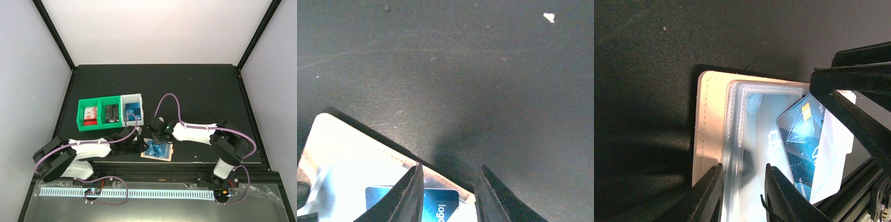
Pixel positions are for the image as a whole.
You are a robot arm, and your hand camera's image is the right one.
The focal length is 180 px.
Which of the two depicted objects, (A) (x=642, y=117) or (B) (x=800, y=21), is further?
(B) (x=800, y=21)

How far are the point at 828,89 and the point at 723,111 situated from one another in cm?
6.2

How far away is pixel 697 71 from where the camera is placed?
3.35 inches

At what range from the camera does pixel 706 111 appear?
0.09 metres

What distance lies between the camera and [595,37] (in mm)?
61

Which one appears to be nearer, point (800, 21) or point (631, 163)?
point (631, 163)

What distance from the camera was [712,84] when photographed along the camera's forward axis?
8.6 cm

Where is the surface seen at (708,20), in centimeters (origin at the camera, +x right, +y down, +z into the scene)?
(-1.6, -4.3, 8.4)

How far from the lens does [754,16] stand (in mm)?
99

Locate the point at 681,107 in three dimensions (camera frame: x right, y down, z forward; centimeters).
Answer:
(-2.8, -0.2, 8.3)

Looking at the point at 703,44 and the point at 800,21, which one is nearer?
the point at 703,44

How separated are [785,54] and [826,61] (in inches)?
2.02

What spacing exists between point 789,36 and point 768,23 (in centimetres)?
2.0

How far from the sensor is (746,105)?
95 millimetres

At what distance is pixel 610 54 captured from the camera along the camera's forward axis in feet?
0.21

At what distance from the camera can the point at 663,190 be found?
84 mm

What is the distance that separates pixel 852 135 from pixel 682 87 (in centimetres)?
17.2
